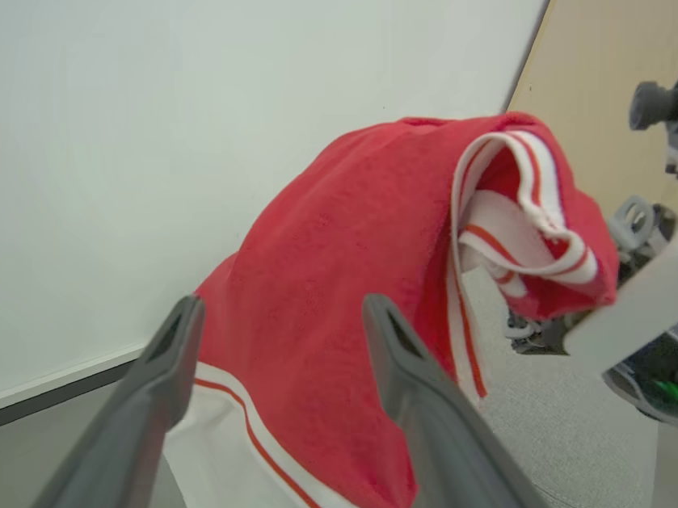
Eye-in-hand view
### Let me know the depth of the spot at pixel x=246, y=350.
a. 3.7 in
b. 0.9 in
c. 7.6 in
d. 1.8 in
c

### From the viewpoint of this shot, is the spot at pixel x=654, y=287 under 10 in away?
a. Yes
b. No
a

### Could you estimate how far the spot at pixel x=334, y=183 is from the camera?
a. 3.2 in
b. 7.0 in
b

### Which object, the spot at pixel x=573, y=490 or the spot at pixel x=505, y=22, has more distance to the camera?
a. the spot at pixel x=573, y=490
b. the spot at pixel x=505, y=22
b

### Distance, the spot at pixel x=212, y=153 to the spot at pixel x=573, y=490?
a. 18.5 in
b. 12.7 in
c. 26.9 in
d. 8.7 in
c

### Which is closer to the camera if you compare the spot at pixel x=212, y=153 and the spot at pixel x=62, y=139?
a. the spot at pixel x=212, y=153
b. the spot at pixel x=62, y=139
b

